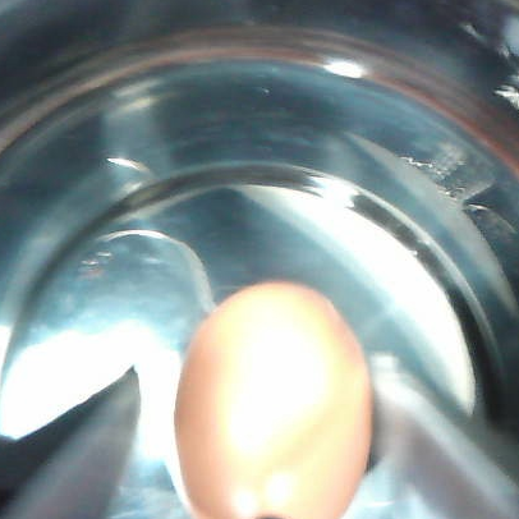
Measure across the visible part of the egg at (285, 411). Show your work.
True size ≈ 3.8 cm
Opposite edges: (174, 419), (372, 406)
Size in the image = sqrt((372 - 174)^2 + (419 - 406)^2) = 198 px
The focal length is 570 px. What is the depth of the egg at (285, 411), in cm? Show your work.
Depth = focal length * true size / size in the image = 570 * 3.8 / 198 = 10.9 cm
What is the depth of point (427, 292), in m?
0.170
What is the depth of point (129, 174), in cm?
16.8
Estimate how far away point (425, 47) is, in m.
0.129
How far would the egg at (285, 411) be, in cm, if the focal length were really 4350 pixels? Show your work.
Depth = focal length * true size / size in the image = 4350 * 3.8 / 198 = 83.5 cm
